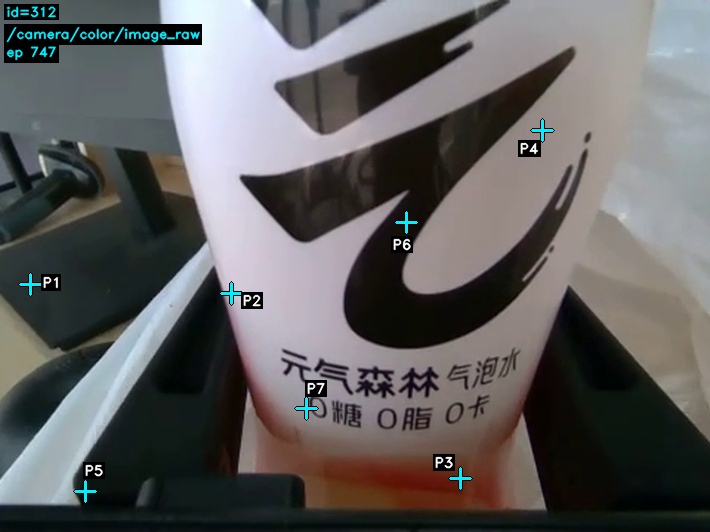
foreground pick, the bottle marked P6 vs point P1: bottle marked P6
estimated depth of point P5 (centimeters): 6
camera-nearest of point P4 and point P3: point P4
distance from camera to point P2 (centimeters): 8
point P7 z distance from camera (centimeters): 8
